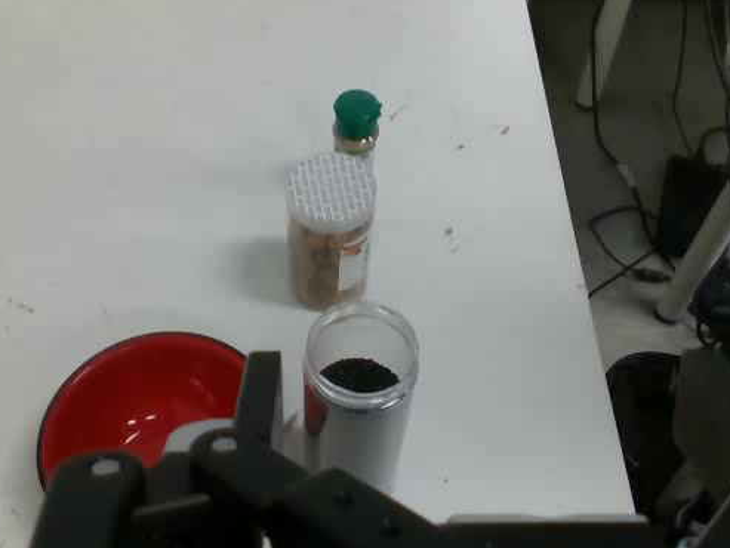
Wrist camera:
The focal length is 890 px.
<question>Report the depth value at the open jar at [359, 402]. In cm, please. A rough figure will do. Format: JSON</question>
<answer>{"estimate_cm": 47}</answer>
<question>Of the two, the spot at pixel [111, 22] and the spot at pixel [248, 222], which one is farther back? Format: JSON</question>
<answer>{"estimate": "spot at pixel [111, 22]"}</answer>
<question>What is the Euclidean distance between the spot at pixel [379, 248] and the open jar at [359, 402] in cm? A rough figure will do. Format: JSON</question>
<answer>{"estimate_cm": 29}</answer>
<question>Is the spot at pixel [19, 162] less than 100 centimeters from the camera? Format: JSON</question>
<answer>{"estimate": true}</answer>
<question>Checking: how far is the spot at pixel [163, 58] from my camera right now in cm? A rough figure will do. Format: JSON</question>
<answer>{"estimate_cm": 87}</answer>
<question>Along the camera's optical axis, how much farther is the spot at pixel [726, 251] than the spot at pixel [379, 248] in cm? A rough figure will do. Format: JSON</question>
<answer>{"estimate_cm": 70}</answer>
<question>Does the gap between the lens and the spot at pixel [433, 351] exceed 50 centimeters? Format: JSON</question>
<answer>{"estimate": true}</answer>
